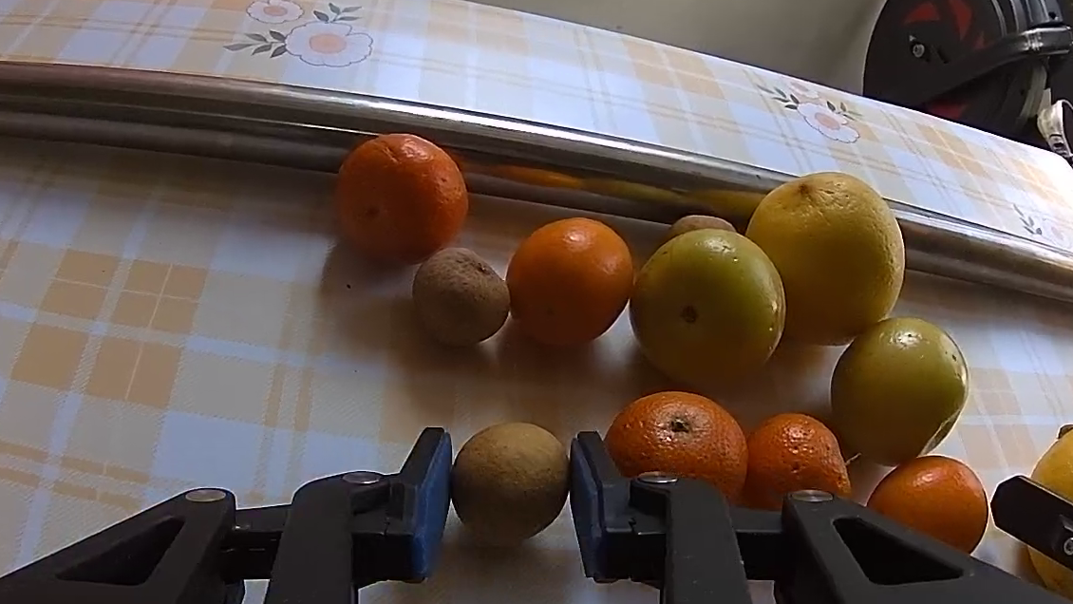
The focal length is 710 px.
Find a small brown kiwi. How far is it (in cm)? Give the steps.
Position in the image: (459, 293)
Edge pixels: (421, 265), (495, 333)
Size in pixels = √((495 − 421)² + (333 − 265)²) = 100 px
Physical size ≈ 2.7 cm
Distance from the camera = focal length × physical size / size in pixels = 710 × 2.7 / 100 = 19.2 cm
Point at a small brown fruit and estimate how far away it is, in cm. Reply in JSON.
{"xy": [511, 469], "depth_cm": 13.7}
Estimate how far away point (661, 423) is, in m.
0.164
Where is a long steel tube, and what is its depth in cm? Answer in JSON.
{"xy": [226, 118], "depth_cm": 21.3}
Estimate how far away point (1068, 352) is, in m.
0.276
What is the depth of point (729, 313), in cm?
18.6
